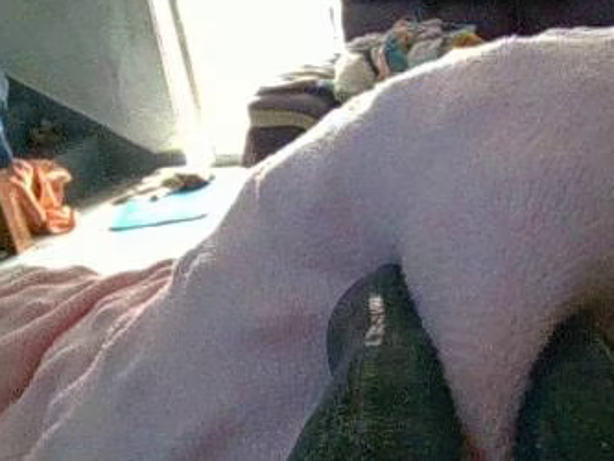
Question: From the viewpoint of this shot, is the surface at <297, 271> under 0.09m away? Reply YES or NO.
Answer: NO

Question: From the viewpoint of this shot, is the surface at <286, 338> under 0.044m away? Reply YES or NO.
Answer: NO

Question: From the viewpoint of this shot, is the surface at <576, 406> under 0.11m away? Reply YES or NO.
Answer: YES

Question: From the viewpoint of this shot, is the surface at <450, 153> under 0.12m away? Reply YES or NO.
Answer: YES

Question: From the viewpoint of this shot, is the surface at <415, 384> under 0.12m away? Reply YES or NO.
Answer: YES

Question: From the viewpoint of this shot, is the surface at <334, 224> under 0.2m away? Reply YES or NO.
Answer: YES

